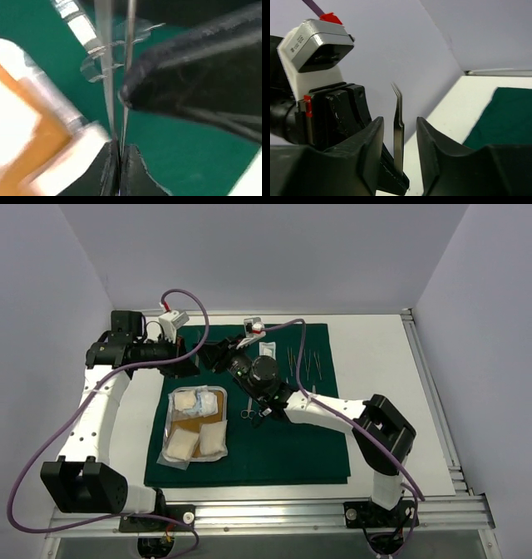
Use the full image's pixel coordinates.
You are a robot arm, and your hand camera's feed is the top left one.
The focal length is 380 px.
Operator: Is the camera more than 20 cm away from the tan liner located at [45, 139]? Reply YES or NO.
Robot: YES.
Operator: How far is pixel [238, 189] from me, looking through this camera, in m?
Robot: Estimated at 0.471 m.
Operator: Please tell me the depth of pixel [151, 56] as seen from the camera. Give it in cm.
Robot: It's about 7.4 cm away.
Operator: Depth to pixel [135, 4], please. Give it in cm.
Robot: The depth is 10.4 cm.
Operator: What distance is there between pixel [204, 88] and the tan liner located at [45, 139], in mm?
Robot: About 320 mm apart.
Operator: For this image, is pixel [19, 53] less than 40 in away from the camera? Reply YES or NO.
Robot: YES.
